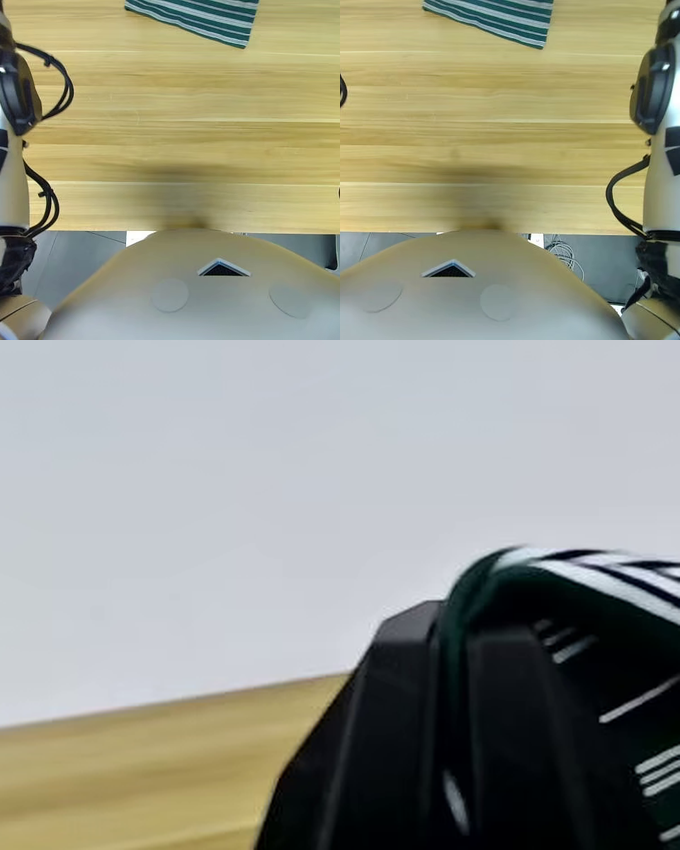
**Could you work out the distance between the surface at (209, 395) and the pale backdrop at (364, 349), in millimetres? Answer in JSON.**
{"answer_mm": 135}

**Is the surface at (67, 666) out past 300 millimeters from the camera? Answer in JSON.**
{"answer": true}

**What is the distance between the camera and the pale backdrop at (364, 349), in millimetres? Answer in JSON.**
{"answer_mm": 458}

**Which sits in front relative to the camera, the surface at (195, 689) or the surface at (614, 429)? Answer in JSON.**
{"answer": "surface at (614, 429)"}

**Need depth of the surface at (209, 395) from the camera. Use millimetres. Answer in JSON.**
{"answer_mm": 473}

**Work out how far the surface at (181, 680) is from the camera's viewpoint. Use millimetres. Answer in JSON.**
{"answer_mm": 585}

**Does the surface at (522, 430) lie beyond 250 millimeters of the camera? Answer in JSON.**
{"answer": true}

